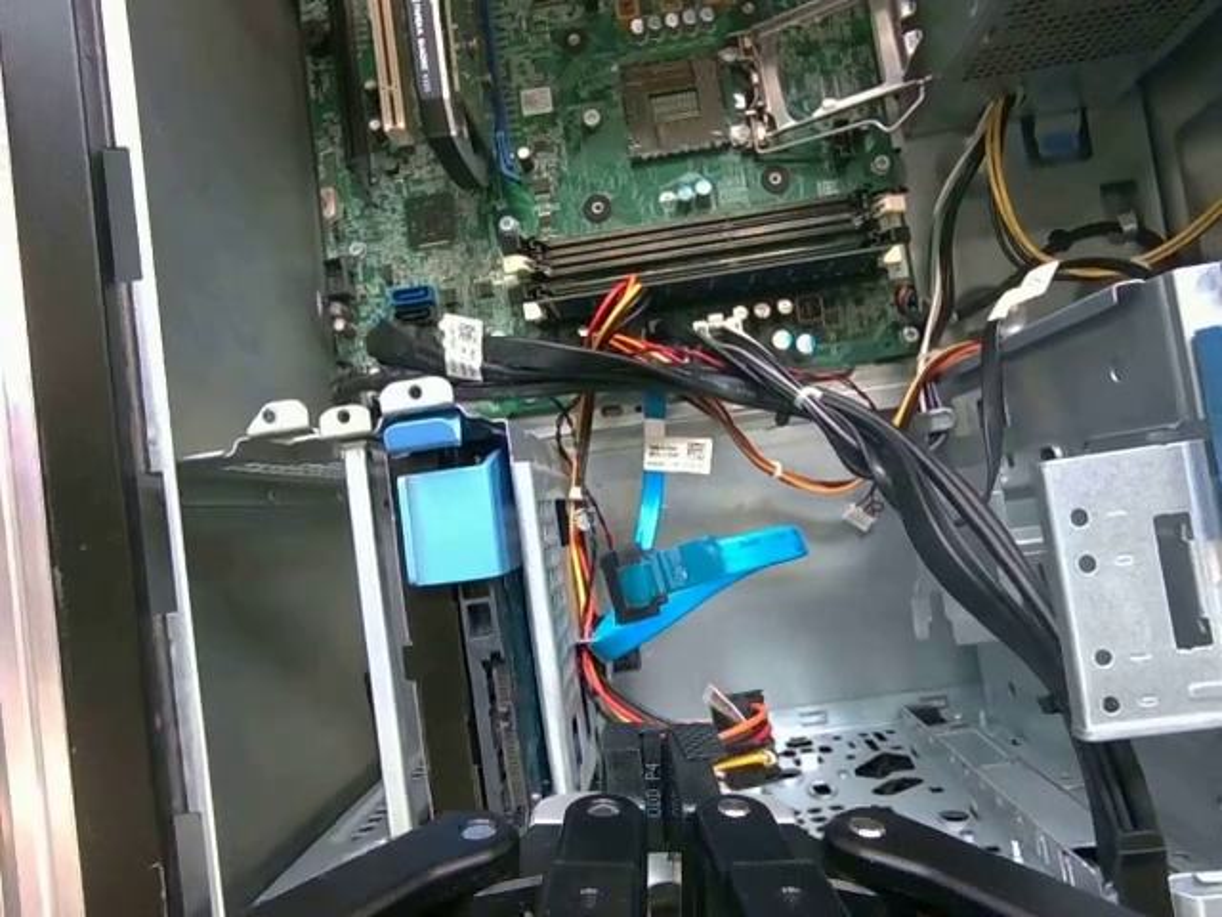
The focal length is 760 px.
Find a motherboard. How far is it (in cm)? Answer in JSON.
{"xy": [524, 153], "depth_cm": 31.2}
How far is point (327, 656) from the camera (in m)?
0.284
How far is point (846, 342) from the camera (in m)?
0.311
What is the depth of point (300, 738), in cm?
25.0
